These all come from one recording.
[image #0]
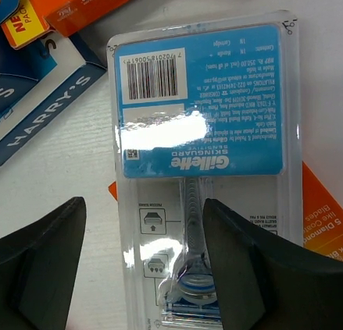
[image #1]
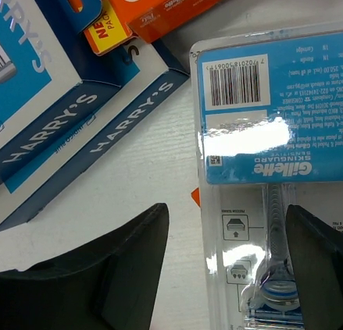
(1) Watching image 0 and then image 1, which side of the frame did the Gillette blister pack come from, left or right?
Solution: left
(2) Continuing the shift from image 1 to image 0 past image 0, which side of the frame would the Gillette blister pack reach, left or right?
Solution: left
